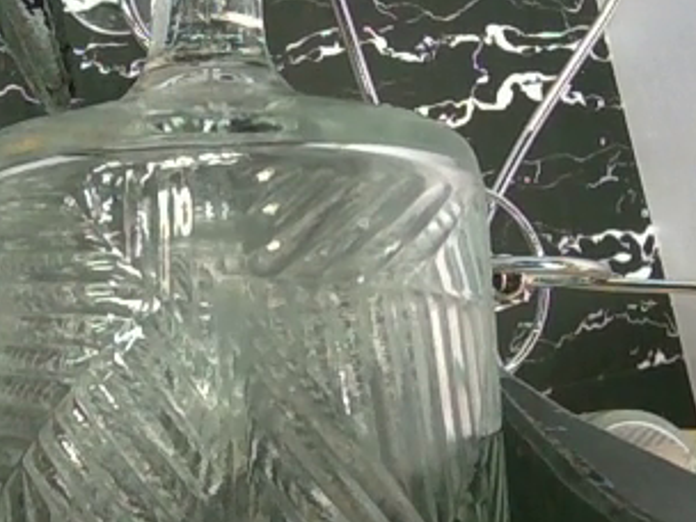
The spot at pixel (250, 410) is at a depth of 94 millimeters.
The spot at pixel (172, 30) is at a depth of 115 millimeters.
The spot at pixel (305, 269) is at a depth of 98 millimeters.
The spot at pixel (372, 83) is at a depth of 628 millimeters.
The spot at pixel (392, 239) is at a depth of 102 millimeters.
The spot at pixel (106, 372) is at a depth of 93 millimeters.
